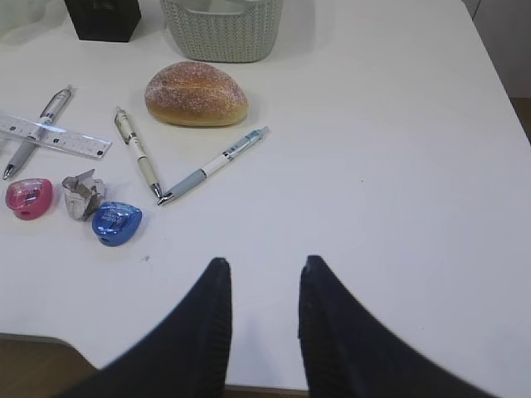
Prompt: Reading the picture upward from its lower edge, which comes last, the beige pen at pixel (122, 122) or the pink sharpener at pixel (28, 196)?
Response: the beige pen

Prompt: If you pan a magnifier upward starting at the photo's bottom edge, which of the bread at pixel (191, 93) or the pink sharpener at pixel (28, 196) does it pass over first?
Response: the pink sharpener

